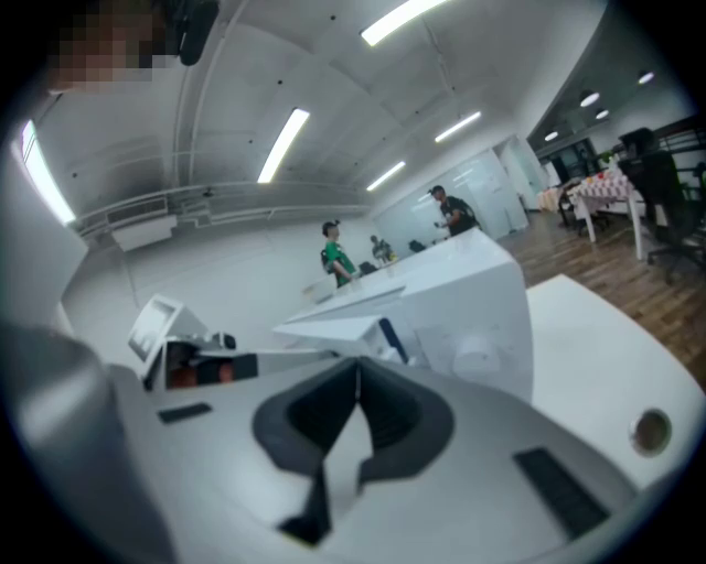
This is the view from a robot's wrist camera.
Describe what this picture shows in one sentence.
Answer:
A fisheye view from behind a grey gripper with dark jaws shows white tables and angular white objects in a bright room, with people standing in the background and a wooden floor to the right.
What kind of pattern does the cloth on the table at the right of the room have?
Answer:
It has a red and white checked pattern.
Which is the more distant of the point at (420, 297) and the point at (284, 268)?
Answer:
My answer is the point at (284, 268).
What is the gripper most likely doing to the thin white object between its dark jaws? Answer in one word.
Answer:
Gripping
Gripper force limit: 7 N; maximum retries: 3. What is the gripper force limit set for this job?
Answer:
The gripper force limit is 7 N.
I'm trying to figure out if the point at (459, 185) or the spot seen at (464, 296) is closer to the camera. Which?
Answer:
Closer: the spot seen at (464, 296)
